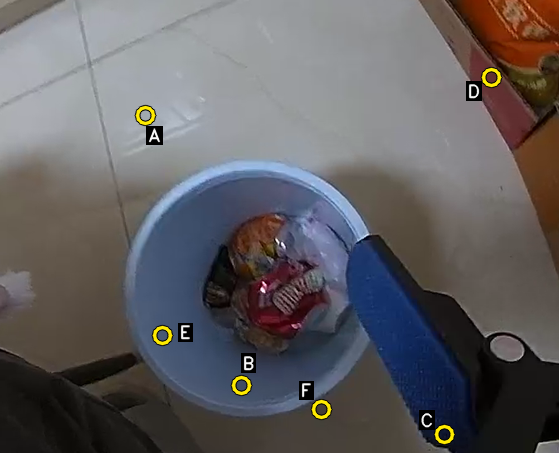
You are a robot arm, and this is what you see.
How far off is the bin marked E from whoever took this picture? approximately 52.8 cm
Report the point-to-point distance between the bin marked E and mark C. approximately 47.6 cm
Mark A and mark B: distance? approximately 48.0 cm
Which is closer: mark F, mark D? mark D
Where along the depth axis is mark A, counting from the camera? approximately 80.3 cm
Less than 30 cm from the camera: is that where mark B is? no
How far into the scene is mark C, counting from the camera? approximately 8.3 cm
